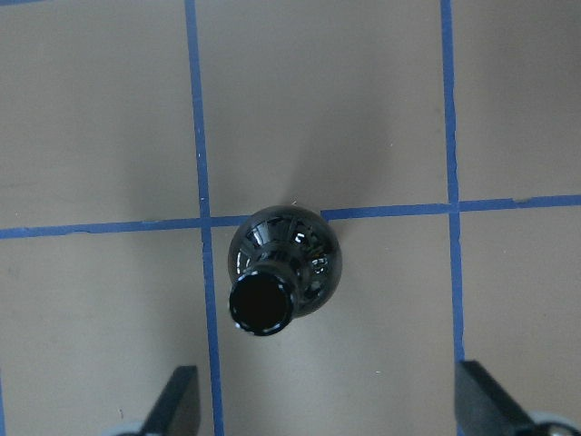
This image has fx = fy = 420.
Input: Move the jaws to point at the bottle: how far each way? Measure in millimeters. A rough figure will do.
Output: Left by 15 mm / up by 35 mm.
Input: Distance from the jaw tips to the bottle along the approach axis? Measure in millimeters. A rough figure will do.
Output: 17 mm.
